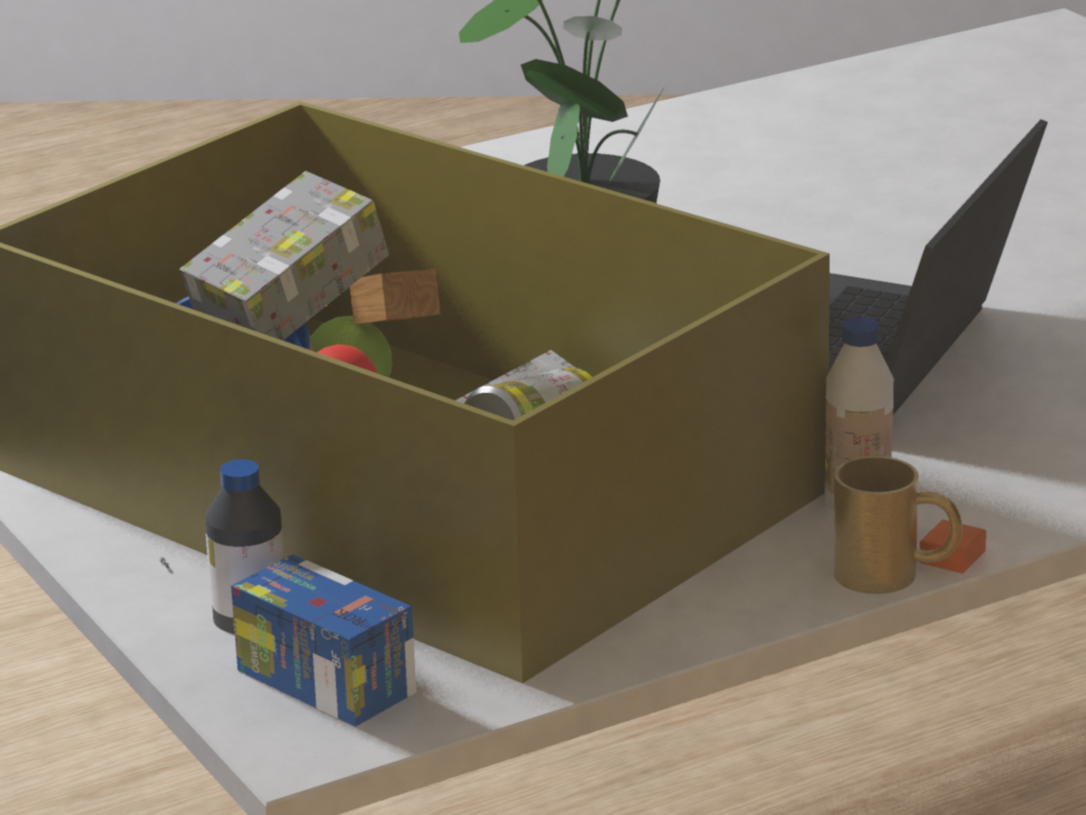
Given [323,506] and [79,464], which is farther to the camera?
[79,464]

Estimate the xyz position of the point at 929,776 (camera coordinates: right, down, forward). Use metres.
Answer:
(0.428, 0.408, 3.679)

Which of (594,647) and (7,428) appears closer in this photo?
(594,647)

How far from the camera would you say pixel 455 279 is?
9.899 feet

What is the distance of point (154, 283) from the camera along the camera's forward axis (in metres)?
2.98

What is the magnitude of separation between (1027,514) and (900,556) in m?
0.17

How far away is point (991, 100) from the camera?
364.7cm

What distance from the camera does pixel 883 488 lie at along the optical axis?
268.9 centimetres

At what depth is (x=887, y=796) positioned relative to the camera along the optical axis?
3645 millimetres

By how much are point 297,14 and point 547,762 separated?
218.1cm

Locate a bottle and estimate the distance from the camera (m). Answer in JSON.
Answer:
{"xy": [240, 535], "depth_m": 2.589}

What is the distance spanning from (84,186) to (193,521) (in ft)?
8.70

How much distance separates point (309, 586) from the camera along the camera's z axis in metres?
2.54

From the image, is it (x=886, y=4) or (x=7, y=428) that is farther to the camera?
(x=886, y=4)

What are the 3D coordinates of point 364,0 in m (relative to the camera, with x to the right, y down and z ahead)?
(-0.299, -0.682, 5.573)

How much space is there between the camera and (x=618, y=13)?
556.5cm

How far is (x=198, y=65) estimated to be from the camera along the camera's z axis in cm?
563.5

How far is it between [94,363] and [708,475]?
0.52m
